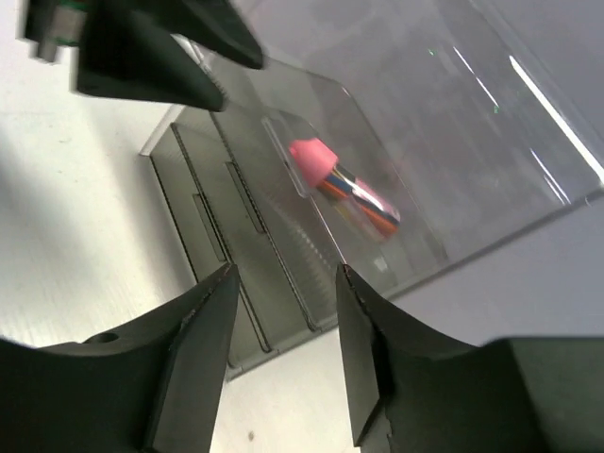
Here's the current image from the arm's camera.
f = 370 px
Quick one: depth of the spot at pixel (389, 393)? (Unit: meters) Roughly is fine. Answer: That's 0.06 m.
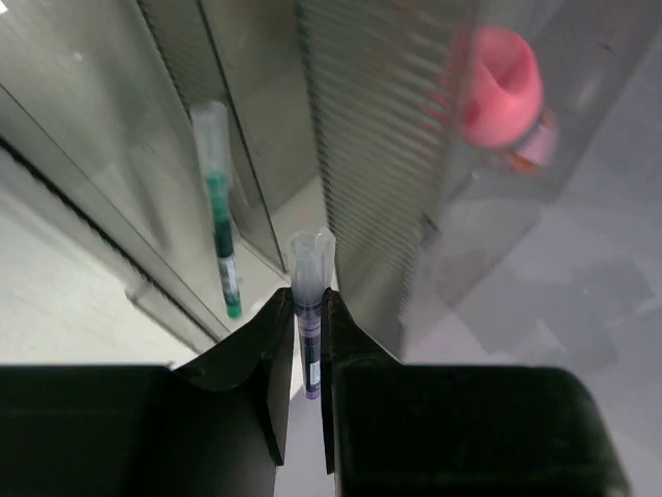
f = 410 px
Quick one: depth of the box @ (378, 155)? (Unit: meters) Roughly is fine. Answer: That's 0.14 m.
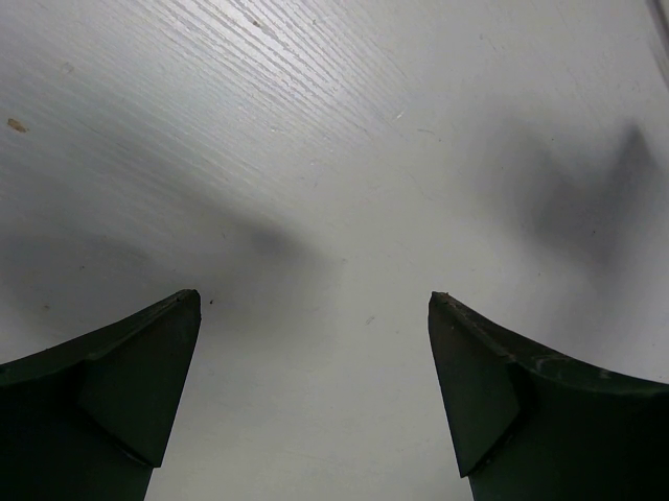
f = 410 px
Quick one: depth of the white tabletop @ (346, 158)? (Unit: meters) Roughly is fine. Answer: That's 0.21 m.
